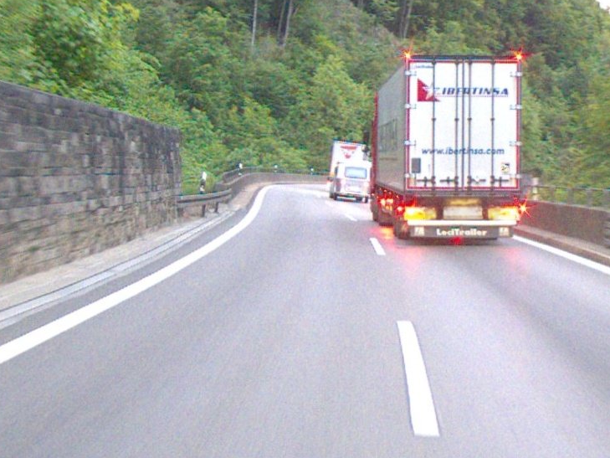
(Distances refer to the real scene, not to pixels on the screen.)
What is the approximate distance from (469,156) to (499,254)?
2.62 metres

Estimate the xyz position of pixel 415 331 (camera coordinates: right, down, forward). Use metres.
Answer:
(1.12, 0.99, 13.67)

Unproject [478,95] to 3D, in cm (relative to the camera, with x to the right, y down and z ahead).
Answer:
(363, -268, 2806)

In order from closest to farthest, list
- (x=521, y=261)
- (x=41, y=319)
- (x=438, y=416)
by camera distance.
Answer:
(x=438, y=416), (x=41, y=319), (x=521, y=261)

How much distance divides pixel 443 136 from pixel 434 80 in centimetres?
112

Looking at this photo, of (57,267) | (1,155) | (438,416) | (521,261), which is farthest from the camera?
(521,261)

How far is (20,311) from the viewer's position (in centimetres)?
1564

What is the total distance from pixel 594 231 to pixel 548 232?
221 inches

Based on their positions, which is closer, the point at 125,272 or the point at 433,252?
the point at 125,272

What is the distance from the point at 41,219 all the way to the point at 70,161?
241cm

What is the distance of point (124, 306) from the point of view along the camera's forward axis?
16352 mm

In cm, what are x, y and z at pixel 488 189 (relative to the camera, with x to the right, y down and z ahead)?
(385, -78, 2810)

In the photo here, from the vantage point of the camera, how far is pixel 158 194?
32.8 m

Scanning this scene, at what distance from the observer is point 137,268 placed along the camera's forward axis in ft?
74.9

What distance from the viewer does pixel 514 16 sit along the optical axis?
91.1 feet

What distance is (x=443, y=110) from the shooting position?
92.1ft

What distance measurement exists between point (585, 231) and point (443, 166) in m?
3.96

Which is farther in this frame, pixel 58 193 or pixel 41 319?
pixel 58 193

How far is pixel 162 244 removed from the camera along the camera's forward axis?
2873cm

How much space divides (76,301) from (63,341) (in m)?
4.11

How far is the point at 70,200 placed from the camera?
72.4 feet

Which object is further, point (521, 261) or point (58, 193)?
point (521, 261)

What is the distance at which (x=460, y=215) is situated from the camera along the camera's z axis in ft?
93.1
